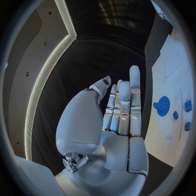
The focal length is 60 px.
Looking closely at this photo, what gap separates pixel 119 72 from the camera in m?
0.58

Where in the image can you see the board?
(173,61)

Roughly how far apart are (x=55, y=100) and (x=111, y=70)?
85.2 cm

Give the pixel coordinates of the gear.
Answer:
(163, 106)

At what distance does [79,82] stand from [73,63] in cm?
34.2

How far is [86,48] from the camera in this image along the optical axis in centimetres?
80.1

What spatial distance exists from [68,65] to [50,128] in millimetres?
858

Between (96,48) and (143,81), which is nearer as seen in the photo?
(143,81)

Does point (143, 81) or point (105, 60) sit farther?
point (105, 60)

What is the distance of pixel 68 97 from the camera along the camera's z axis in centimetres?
64.6

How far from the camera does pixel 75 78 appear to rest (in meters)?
0.69

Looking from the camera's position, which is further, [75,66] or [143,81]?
[75,66]

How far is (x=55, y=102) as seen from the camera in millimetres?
679

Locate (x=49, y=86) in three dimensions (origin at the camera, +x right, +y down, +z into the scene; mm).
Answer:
(-933, -185, 795)

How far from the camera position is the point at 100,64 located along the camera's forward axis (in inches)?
26.02

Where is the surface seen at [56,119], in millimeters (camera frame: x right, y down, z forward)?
(-591, 227, 622)

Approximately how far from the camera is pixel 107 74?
2.013 ft

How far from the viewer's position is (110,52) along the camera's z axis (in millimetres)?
683

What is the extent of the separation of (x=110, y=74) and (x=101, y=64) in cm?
17.4
